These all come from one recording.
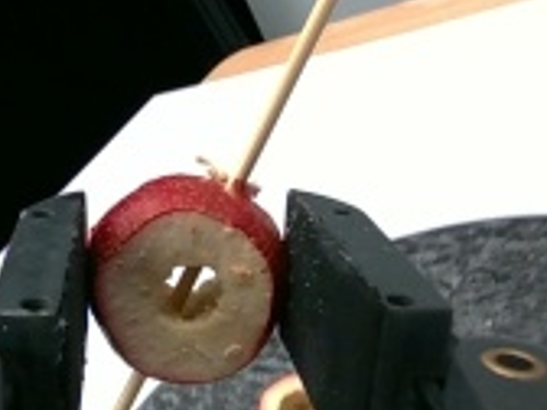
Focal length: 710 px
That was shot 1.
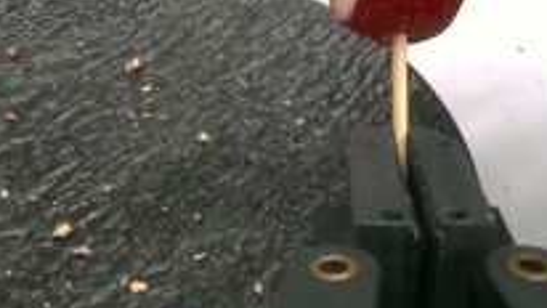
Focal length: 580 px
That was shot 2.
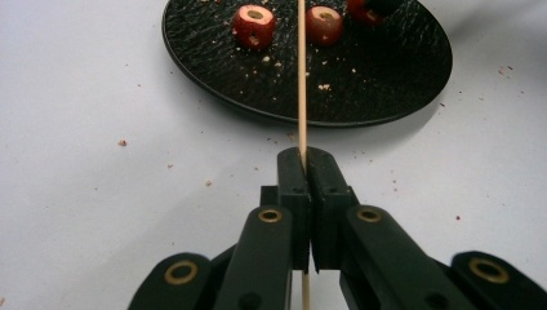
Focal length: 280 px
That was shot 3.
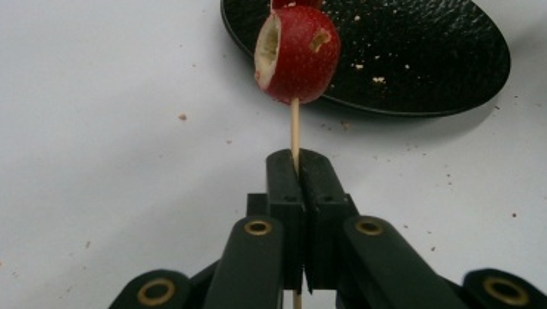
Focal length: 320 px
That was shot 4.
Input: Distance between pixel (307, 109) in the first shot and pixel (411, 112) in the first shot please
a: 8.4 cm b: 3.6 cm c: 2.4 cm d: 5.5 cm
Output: a: 8.4 cm
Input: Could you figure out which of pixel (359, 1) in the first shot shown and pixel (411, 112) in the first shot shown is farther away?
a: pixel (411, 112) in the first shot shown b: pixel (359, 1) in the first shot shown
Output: b: pixel (359, 1) in the first shot shown
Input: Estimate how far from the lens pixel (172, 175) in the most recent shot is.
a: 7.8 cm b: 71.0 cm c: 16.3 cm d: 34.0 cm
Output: c: 16.3 cm
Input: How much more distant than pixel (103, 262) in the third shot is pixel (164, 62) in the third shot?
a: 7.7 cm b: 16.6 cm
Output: a: 7.7 cm
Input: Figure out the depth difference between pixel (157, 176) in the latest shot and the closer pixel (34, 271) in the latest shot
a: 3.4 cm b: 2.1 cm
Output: a: 3.4 cm
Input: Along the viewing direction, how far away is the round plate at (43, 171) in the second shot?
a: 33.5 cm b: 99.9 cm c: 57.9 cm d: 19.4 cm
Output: d: 19.4 cm
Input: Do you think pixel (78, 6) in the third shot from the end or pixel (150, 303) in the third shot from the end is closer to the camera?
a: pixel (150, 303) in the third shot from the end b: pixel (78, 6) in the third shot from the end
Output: a: pixel (150, 303) in the third shot from the end
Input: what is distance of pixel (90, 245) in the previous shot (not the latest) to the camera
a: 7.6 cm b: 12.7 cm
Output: b: 12.7 cm
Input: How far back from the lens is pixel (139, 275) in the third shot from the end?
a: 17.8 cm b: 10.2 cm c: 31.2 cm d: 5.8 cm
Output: a: 17.8 cm
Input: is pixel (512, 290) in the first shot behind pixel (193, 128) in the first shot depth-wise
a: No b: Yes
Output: a: No
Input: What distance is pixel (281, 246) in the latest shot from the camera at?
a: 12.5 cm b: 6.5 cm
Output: b: 6.5 cm
